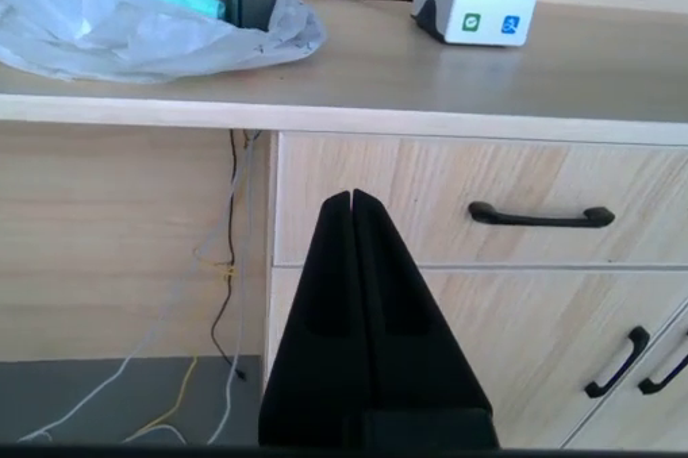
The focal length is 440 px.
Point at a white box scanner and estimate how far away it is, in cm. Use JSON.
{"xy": [475, 4], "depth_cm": 42.2}
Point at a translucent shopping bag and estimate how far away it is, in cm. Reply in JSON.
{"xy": [145, 29], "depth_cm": 25.4}
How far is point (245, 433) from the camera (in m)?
1.038
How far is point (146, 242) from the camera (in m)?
0.946
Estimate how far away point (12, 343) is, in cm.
111.9
